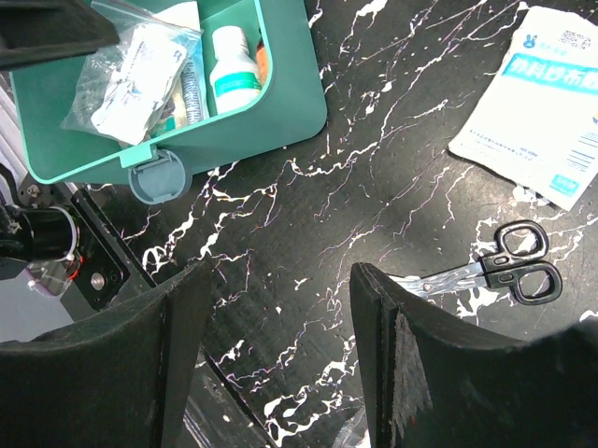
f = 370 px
depth of the white-blue packet at (x=542, y=145)	24.7 cm
the scissors at (x=505, y=261) camera depth	27.1 cm
farther object (the kit at (x=290, y=103) | the surface at (x=422, y=288))	The surface at (x=422, y=288)
the surface at (x=375, y=424) range from camera	10.6 cm
